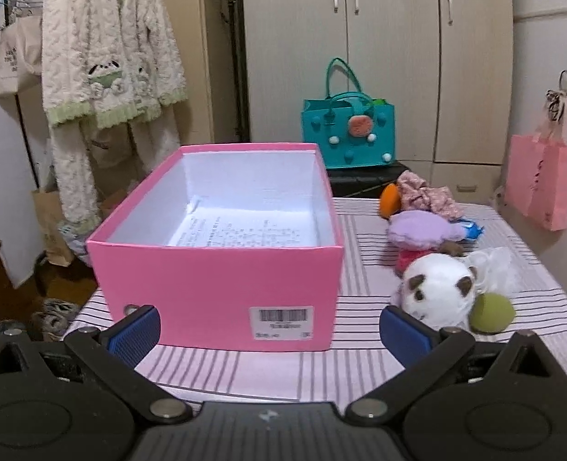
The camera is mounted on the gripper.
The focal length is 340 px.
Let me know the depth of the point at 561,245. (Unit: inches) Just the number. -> 32.6
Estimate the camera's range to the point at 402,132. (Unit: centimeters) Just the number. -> 118.1
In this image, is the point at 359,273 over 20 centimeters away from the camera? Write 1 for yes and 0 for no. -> 1
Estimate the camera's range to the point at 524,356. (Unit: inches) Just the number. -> 2.8
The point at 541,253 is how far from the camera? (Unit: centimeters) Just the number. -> 93.8
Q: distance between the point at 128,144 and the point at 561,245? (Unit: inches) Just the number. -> 65.2
